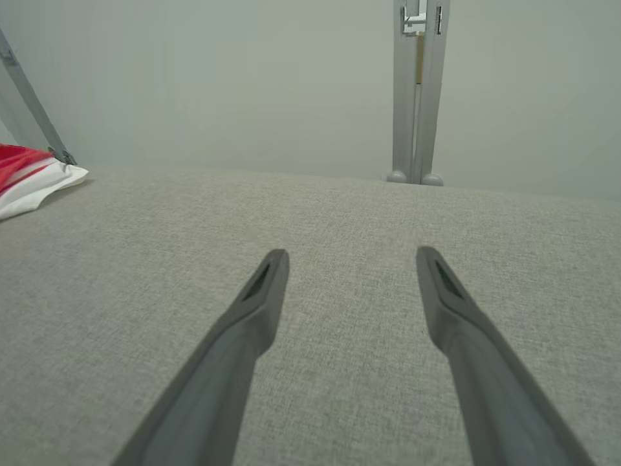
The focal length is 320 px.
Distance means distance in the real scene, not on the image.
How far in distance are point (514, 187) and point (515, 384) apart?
0.571 metres

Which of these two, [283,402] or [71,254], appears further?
[71,254]

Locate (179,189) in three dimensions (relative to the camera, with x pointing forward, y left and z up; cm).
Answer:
(34.9, 13.7, 4.6)

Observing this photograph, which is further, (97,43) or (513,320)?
(97,43)

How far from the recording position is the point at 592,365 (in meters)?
0.133

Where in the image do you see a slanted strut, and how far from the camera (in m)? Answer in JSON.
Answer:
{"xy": [10, 84], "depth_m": 0.820}

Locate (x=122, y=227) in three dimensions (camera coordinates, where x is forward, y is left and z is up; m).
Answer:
(0.287, 0.161, 0.005)

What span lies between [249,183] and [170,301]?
17.5cm

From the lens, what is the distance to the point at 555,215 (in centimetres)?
23.1

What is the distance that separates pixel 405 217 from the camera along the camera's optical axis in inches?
9.81

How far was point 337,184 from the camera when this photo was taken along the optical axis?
32.0 centimetres

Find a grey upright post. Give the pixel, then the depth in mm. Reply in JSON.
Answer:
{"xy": [416, 90], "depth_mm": 505}

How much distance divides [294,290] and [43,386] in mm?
137

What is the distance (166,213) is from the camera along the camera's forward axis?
299 millimetres

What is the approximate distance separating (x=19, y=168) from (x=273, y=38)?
1.340 feet

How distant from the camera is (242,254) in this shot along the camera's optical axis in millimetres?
234

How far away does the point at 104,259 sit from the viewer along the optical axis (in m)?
0.251

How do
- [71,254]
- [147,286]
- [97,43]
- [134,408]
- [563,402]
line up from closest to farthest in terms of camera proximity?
[563,402] < [134,408] < [147,286] < [71,254] < [97,43]

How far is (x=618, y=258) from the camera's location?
18.5 centimetres
